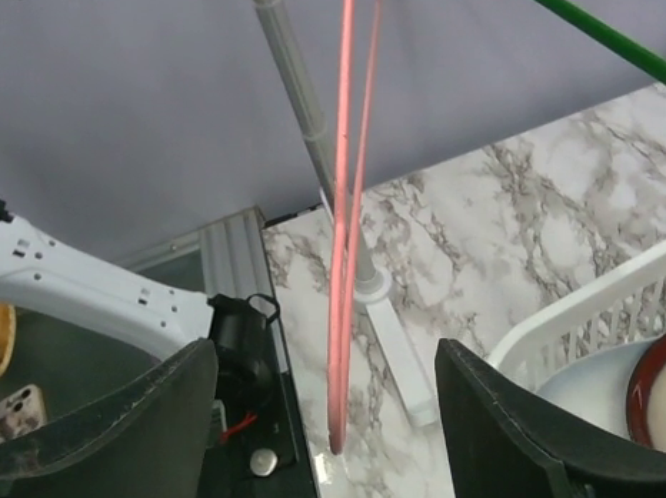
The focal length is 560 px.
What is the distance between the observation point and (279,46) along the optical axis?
424 mm

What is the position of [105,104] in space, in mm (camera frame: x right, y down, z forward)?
(-266, -168, 668)

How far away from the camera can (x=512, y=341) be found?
16.72 inches

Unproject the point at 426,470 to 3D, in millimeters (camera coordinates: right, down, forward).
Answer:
(93, 219, 541)

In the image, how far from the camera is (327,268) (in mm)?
731

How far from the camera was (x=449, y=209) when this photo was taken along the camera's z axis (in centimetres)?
73.7

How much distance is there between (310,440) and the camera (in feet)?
1.94

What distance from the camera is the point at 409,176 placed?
79.5 centimetres

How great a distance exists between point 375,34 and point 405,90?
10.6cm

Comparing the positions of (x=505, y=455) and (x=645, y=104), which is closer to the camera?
(x=505, y=455)

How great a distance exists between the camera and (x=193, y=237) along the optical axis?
83.1 centimetres

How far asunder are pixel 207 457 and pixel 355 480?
0.556 ft

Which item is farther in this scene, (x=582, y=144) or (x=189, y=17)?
(x=582, y=144)

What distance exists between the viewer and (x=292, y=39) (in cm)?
42.7

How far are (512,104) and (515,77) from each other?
4.4 centimetres

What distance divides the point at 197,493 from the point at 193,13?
51.6cm

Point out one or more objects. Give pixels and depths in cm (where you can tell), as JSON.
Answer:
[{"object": "basket", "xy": [629, 320], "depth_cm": 47.9}, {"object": "pink hanger", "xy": [343, 219]}]

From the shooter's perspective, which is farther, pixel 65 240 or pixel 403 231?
pixel 65 240
